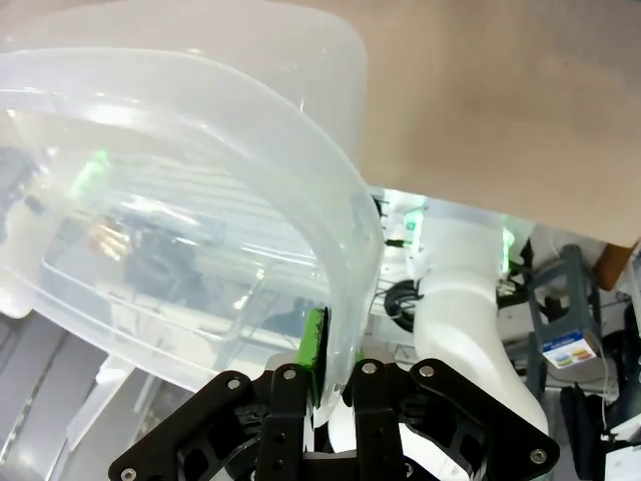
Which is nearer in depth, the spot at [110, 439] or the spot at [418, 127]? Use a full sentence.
In this photo, of the spot at [110, 439] and the spot at [418, 127], the one closer to the camera is the spot at [418, 127].
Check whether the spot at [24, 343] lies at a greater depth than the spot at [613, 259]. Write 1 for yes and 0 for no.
1
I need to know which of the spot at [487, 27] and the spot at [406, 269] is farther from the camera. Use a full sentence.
Between the spot at [487, 27] and the spot at [406, 269], the one lying at greater depth is the spot at [406, 269].
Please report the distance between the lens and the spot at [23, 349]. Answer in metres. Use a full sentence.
The spot at [23, 349] is at a depth of 2.8 m.
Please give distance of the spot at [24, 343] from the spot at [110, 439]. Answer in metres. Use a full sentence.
Measured point to point, the spot at [24, 343] and the spot at [110, 439] are 1.8 m apart.
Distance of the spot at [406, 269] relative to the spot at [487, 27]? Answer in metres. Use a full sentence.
The vector from the spot at [487, 27] to the spot at [406, 269] has a length of 0.5 m.
